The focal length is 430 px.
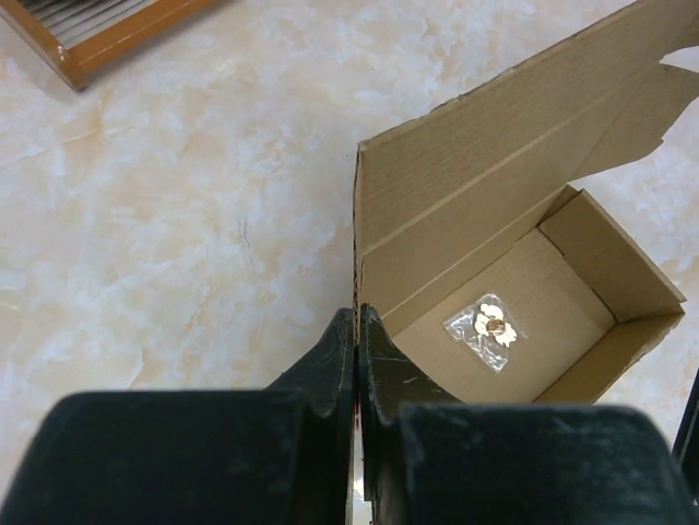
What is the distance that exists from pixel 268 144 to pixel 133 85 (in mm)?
115

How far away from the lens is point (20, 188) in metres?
0.286

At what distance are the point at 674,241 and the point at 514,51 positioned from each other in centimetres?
20.5

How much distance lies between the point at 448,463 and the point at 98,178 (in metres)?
0.331

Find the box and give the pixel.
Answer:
(513, 230)

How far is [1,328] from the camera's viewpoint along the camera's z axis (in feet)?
0.841

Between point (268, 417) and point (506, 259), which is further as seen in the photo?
point (506, 259)

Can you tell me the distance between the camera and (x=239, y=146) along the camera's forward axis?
1.031ft

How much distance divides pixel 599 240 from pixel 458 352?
117 mm

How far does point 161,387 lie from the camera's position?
0.835ft

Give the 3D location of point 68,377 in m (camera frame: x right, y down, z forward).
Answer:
(-0.170, 0.068, 0.251)

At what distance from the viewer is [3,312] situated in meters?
0.259

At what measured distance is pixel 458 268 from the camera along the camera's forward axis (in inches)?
9.43

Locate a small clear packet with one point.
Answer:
[488,329]

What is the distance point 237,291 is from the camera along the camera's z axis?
278 mm

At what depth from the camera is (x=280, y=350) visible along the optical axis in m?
0.268

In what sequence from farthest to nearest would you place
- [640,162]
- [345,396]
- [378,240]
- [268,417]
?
[640,162], [378,240], [345,396], [268,417]

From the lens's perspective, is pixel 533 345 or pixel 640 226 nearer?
pixel 533 345

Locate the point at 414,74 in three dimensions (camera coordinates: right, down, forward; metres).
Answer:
(0.049, -0.156, 0.353)
